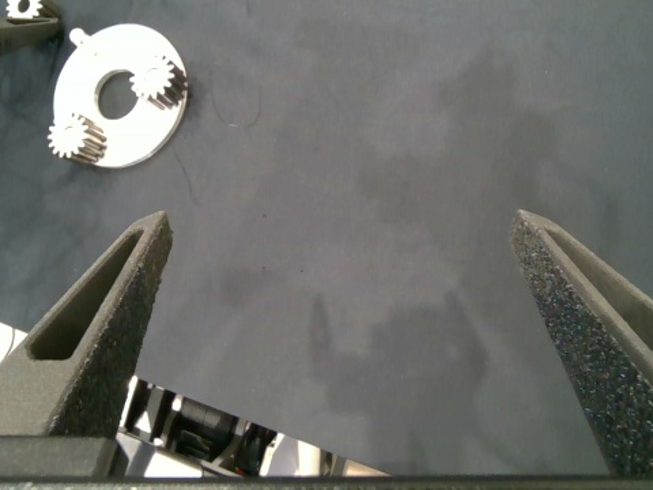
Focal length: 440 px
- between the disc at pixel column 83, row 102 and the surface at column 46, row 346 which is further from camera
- The disc at pixel column 83, row 102, it's more distant.
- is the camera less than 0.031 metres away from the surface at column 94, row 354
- no
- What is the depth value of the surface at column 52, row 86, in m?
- Roughly 0.424 metres.
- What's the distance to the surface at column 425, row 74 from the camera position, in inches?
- The depth is 14.4 inches.
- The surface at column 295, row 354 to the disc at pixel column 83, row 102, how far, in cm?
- Straight line: 30.7 centimetres.
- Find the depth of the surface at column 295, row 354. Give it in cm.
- Roughly 35.8 centimetres.
